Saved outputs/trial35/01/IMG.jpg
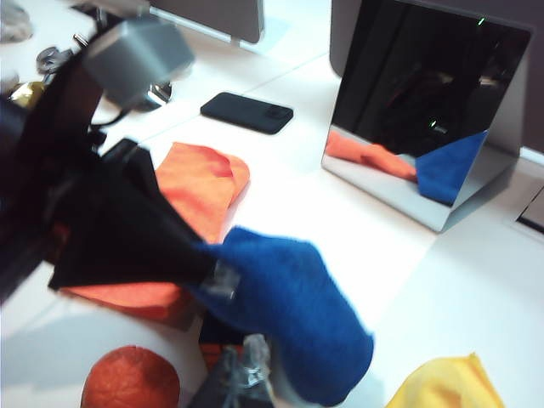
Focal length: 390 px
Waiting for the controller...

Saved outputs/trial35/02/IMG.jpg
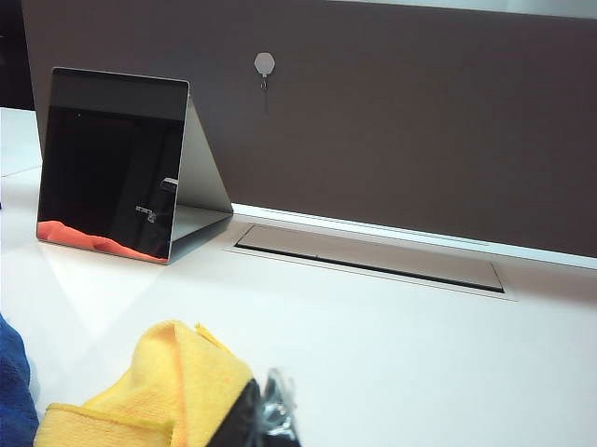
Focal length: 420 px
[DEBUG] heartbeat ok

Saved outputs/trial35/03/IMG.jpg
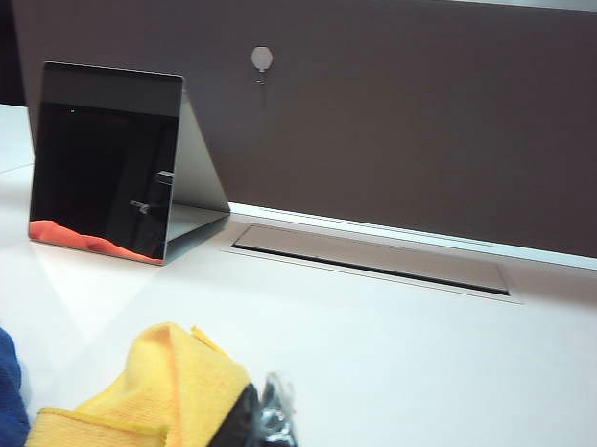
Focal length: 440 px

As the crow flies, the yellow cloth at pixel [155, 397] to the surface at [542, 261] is 0.592 meters.
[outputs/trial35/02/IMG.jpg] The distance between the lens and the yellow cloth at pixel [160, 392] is 0.271 meters.
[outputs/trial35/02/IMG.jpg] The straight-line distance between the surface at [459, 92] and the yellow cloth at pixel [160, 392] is 0.530 meters.
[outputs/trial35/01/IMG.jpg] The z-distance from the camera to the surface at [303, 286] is 0.240 meters.
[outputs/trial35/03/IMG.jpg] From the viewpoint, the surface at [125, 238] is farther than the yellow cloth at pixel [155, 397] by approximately 0.275 meters.
